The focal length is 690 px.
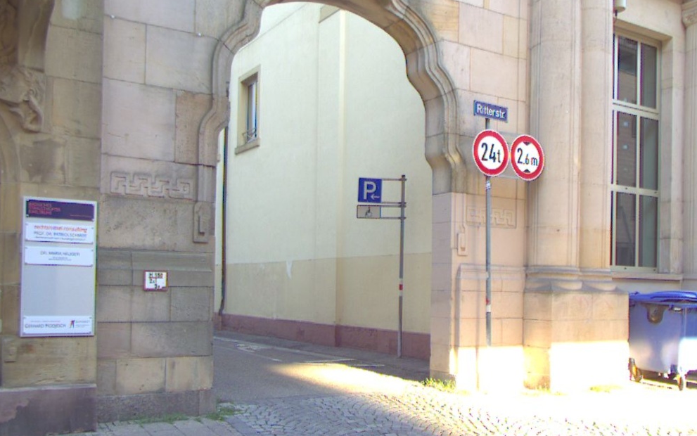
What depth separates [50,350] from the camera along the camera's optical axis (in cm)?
603

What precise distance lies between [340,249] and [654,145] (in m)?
5.86

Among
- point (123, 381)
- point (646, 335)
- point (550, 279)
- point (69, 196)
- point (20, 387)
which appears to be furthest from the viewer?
point (646, 335)

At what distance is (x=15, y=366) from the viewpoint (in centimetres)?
589

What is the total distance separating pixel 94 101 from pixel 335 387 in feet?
14.0

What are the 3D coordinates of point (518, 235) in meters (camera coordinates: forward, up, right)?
(9.87, -0.25, 2.37)

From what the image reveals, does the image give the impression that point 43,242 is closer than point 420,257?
Yes

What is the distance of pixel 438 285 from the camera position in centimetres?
930

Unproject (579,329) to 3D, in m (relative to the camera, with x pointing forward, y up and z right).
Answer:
(9.65, -1.49, 3.19)

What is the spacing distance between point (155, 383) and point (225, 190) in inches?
485

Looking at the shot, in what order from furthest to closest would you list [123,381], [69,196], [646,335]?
[646,335] > [123,381] > [69,196]

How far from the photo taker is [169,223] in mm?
7136

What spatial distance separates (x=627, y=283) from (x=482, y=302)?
10.9ft

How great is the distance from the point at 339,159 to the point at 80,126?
8.06 m

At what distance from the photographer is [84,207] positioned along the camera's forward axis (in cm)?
634

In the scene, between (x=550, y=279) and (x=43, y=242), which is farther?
(x=550, y=279)

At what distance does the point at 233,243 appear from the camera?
60.4ft

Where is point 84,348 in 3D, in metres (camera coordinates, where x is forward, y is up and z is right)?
(6.25, -1.16, -2.45)

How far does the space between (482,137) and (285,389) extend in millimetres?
4059

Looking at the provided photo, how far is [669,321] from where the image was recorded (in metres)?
10.0

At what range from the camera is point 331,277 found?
45.5 ft

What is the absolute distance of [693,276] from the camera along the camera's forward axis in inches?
457
